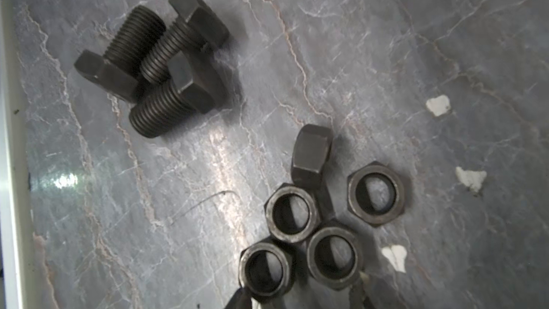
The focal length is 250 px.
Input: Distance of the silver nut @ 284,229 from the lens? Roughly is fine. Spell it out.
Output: one hundred three millimetres
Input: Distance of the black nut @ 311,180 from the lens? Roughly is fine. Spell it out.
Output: ninety-five millimetres
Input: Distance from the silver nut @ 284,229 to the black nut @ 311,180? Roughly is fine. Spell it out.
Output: twenty-three millimetres
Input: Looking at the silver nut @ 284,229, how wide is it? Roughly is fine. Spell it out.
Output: twenty-one millimetres
